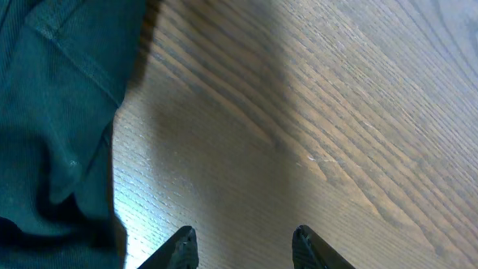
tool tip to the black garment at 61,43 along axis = 6 cm
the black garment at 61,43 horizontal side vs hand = Left
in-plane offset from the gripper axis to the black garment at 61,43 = Left by 9 cm / up by 6 cm
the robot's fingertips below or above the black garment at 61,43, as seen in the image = Below
